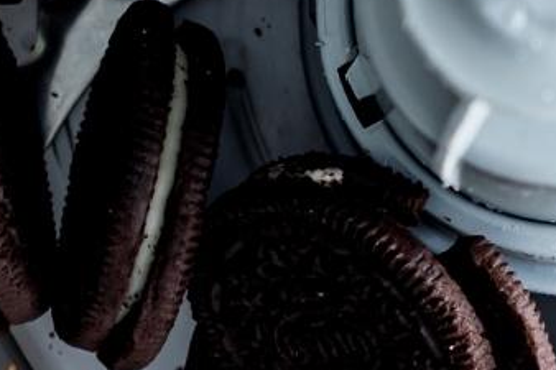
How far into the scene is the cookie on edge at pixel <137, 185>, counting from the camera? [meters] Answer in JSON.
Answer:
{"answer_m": 0.427}
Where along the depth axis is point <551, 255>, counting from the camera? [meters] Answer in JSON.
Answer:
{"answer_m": 0.430}
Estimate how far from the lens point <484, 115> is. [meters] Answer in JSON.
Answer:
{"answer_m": 0.409}
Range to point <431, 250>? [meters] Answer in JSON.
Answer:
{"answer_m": 0.426}
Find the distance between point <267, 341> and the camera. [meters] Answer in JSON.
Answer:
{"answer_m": 0.429}
